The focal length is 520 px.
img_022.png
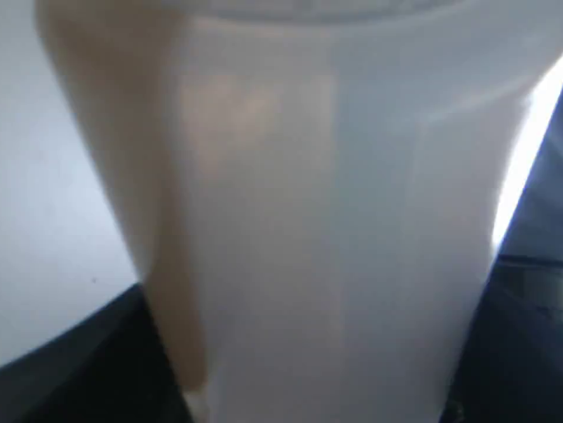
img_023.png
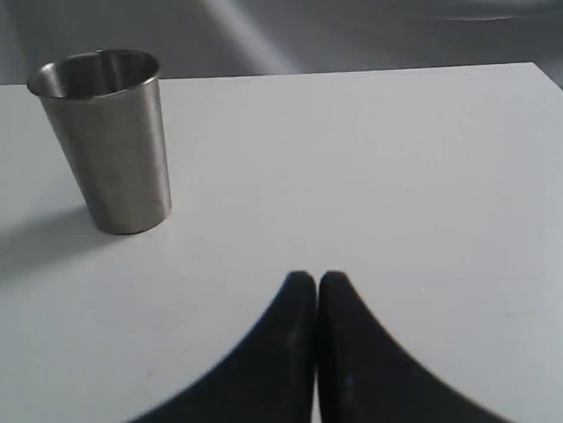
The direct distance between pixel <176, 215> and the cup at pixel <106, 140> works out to 9.7 cm.
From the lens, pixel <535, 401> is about 28.9 cm away.
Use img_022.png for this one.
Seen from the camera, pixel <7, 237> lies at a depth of 33.0 cm.
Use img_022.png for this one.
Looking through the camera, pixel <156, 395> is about 10.6 cm away.
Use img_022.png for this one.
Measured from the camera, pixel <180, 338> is 10.3 cm away.
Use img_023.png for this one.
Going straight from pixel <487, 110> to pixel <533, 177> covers 15.0 cm.
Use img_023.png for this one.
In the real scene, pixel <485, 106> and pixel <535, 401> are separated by 40.1 cm, point to point.
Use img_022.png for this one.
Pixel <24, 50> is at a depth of 32.5 cm.
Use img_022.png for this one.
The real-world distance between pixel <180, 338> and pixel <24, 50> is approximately 28.6 cm.
